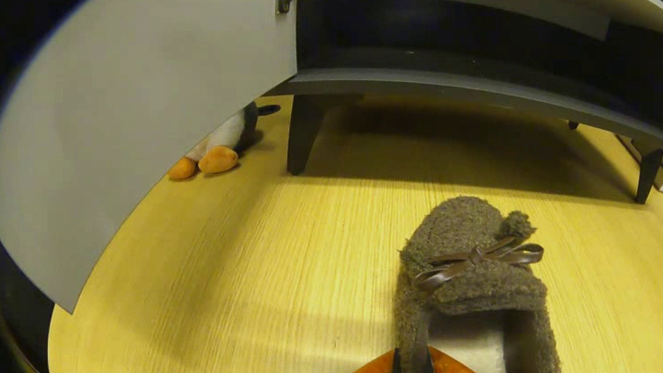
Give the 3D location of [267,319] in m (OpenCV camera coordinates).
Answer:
(-0.050, 0.099, 0.178)

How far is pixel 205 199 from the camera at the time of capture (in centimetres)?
29.8

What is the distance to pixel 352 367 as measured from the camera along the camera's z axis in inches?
5.58

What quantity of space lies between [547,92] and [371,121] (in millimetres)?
250

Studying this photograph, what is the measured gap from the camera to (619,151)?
335 mm

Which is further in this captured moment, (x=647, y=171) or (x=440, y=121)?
(x=440, y=121)

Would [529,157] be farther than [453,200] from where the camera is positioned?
Yes

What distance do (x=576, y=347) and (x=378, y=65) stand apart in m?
0.319

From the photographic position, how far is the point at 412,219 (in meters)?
0.241

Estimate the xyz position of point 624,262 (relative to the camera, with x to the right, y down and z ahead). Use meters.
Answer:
(0.272, 0.073, 0.156)

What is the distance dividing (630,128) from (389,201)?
25.6 centimetres

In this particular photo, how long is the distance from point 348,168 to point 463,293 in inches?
8.50

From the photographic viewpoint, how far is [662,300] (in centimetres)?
10.7

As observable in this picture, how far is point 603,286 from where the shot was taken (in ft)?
0.472

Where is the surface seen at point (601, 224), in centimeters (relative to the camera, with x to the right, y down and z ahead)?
(27.7, 3.5, 20.1)

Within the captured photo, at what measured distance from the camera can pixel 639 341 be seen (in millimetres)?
90

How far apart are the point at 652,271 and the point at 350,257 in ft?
1.006

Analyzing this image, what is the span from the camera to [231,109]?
0.159 metres

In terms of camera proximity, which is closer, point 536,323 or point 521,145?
point 536,323

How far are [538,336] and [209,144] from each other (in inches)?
14.85

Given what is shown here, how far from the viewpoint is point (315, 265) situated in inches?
8.35

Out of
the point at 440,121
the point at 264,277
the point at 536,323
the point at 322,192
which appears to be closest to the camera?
the point at 536,323

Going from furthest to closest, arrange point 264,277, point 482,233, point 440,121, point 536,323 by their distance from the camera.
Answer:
1. point 440,121
2. point 264,277
3. point 482,233
4. point 536,323
